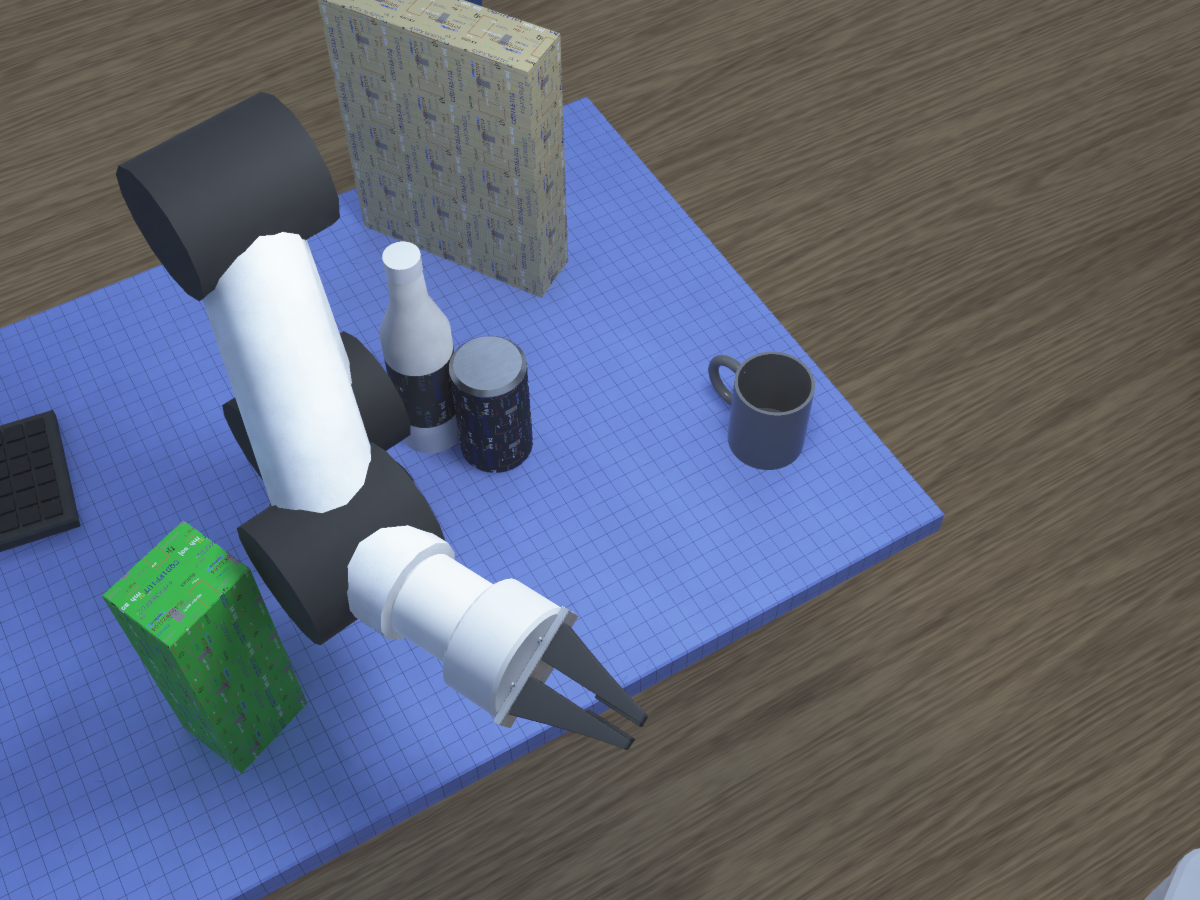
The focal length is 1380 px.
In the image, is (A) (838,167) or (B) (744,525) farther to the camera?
(A) (838,167)

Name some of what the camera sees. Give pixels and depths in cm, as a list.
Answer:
- can [492, 403]: 115.9 cm
- box [455, 132]: 123.9 cm

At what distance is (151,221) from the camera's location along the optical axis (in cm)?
90.1

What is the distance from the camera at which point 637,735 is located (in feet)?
6.59

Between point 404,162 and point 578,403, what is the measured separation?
0.927 ft

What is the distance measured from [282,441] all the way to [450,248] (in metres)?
0.50

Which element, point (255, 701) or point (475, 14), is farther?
point (475, 14)

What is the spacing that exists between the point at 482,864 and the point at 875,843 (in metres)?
0.54

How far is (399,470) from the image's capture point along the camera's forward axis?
94.5 centimetres

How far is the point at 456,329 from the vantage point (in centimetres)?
134.6

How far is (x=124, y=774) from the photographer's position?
1088 mm

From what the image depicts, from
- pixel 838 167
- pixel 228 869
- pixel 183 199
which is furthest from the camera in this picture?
pixel 838 167

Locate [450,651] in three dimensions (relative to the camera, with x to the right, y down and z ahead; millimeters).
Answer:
(-96, 129, 884)

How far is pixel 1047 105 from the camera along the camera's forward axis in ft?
9.10

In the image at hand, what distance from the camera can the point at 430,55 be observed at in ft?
3.87

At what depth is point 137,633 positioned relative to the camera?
3.096 ft

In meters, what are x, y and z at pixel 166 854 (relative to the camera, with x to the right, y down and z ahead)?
(-0.330, 0.308, 1.051)

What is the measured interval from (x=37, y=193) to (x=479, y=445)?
1.80 m
